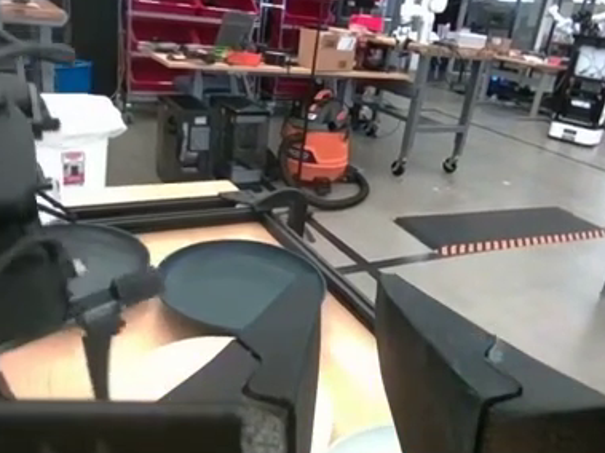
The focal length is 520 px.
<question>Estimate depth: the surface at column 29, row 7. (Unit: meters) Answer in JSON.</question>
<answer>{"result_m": 2.32}</answer>
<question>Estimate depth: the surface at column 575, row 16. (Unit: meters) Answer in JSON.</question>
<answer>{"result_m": 5.03}</answer>
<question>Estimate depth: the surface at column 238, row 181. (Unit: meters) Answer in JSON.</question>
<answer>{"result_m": 2.89}</answer>
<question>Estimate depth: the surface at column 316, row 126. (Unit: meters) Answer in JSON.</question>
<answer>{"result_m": 2.97}</answer>
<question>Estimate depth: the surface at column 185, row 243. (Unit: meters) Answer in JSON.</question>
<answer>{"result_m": 0.68}</answer>
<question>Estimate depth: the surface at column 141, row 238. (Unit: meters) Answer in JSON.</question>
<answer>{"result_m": 0.68}</answer>
